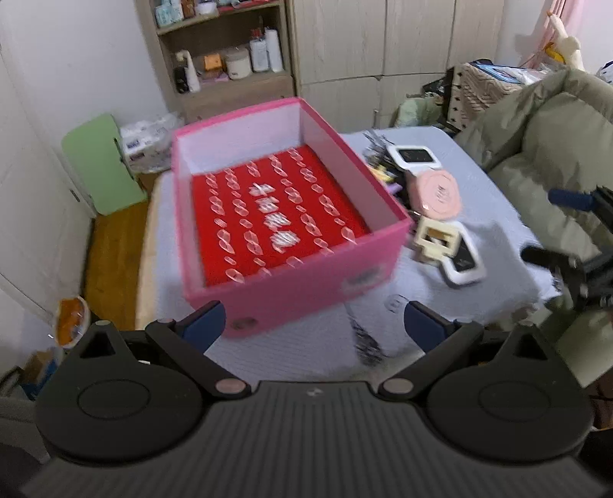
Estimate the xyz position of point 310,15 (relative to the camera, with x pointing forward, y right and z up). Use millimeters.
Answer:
(823, -7, 811)

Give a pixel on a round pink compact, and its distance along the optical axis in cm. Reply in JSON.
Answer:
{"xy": [438, 194], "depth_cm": 36.4}

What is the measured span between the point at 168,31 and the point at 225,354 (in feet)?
3.543

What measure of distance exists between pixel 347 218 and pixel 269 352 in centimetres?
18.4

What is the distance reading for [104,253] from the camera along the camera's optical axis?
127.2 cm

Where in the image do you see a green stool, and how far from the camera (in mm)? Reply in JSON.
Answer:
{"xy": [101, 162], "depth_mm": 1229}

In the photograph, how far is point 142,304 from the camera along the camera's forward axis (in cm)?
32.1

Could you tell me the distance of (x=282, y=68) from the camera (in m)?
1.047

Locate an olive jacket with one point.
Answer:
[555,145]

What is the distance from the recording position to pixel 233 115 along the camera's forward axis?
0.401 meters

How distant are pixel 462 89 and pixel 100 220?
1987 millimetres

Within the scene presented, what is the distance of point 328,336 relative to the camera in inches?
11.68

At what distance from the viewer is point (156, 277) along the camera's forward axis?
1.130ft

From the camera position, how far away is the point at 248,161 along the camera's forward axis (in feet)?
1.523

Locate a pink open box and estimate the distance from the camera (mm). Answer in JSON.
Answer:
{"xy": [307, 283], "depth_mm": 249}

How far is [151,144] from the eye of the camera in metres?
1.115

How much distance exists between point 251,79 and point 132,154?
2.087 ft

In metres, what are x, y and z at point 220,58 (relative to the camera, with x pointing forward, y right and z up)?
(1.005, -0.391, 0.759)

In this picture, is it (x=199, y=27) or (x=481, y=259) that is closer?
(x=481, y=259)

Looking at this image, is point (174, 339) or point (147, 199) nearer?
point (174, 339)
